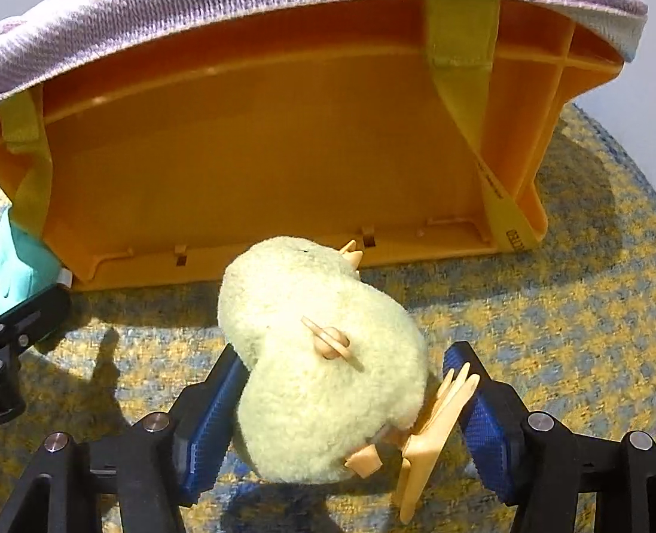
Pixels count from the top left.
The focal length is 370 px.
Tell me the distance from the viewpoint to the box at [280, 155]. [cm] Estimated at 15.2cm.
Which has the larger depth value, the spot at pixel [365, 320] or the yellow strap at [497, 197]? The yellow strap at [497, 197] is further.
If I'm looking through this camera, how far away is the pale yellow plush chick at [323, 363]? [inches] Roughly 3.5in.
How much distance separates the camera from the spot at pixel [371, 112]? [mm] 134mm or so.
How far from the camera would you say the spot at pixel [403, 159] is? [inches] It's roughly 6.2in from the lens.
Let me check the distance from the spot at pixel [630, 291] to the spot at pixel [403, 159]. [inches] Straight line: 6.8in.
